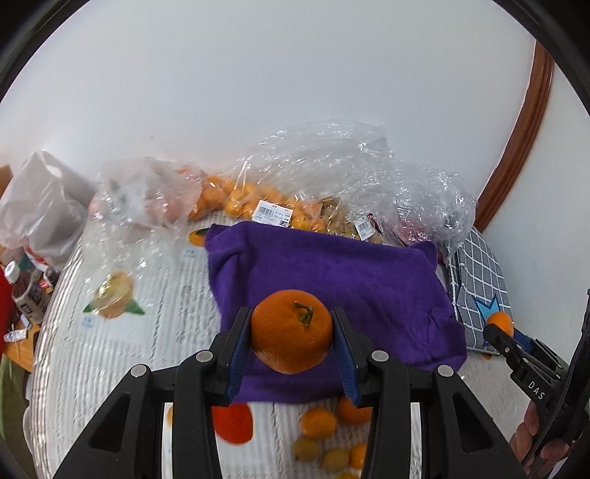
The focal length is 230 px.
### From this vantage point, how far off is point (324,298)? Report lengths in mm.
291

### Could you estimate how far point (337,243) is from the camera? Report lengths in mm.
336

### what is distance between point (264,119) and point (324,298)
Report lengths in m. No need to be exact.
0.31

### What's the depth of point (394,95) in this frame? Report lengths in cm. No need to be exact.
32

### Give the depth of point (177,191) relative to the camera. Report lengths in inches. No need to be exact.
11

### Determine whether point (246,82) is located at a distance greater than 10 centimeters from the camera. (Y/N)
Y

